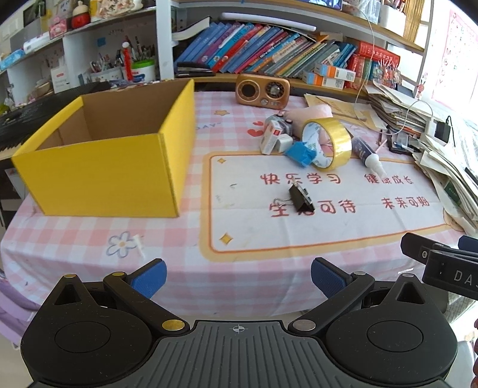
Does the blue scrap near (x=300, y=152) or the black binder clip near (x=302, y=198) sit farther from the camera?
Between the blue scrap near (x=300, y=152) and the black binder clip near (x=302, y=198), the object deeper in the scene is the blue scrap.
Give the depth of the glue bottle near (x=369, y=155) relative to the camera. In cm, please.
The glue bottle near (x=369, y=155) lies at roughly 36.7 centimetres from the camera.
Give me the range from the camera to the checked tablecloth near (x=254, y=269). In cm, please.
In camera coordinates, the checked tablecloth near (x=254, y=269) has a depth of 23.4 centimetres.
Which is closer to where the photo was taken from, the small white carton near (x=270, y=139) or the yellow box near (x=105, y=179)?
Looking at the small white carton near (x=270, y=139) and the yellow box near (x=105, y=179), the camera sits closer to the yellow box.
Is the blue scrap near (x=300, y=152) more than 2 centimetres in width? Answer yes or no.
Yes
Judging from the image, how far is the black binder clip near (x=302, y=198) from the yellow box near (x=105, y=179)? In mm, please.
Measured in 3D, the distance from the black binder clip near (x=302, y=198) to the yellow box near (x=105, y=179) is 249 millimetres.
